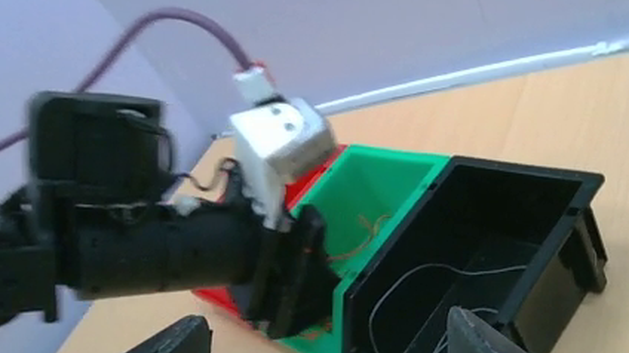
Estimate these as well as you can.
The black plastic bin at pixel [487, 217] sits 33cm from the gripper's fingertips.
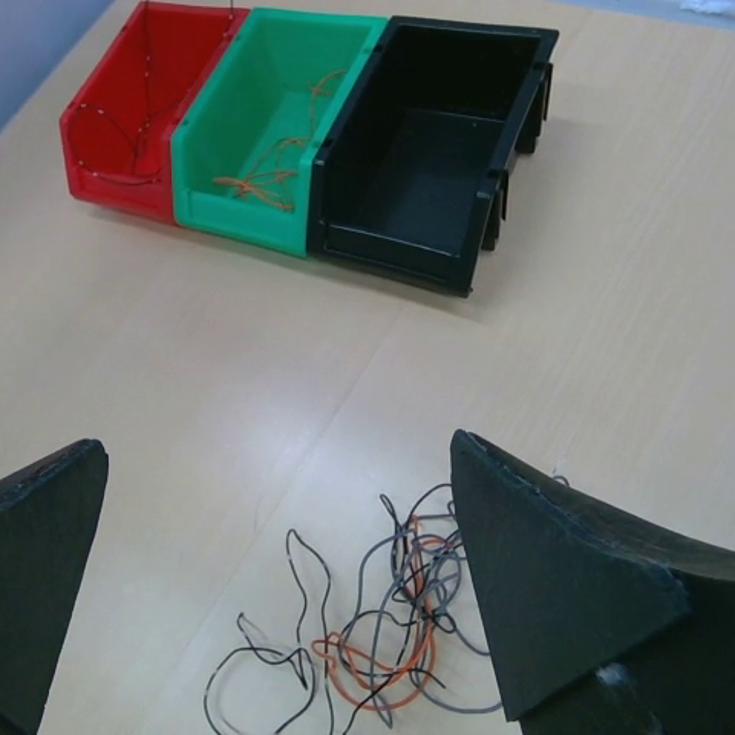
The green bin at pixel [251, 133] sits 43cm from the gripper's fingertips.
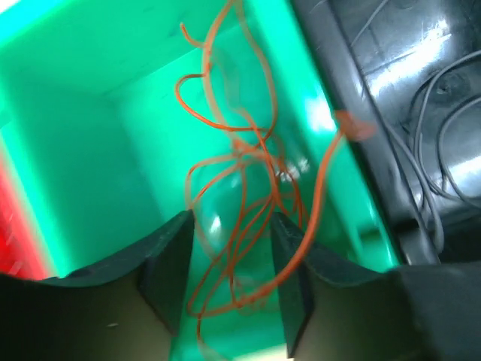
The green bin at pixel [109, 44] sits 10cm from the gripper's fingertips.
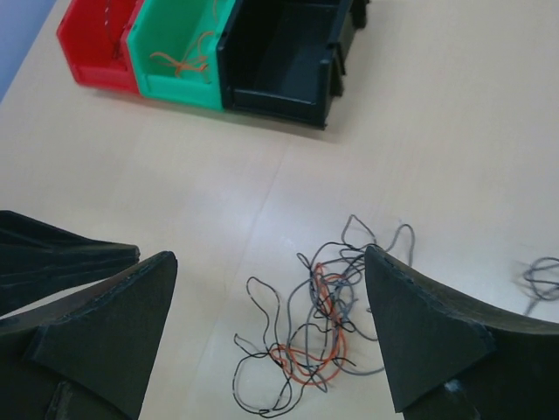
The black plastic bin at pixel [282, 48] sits 34cm from the gripper's fingertips.
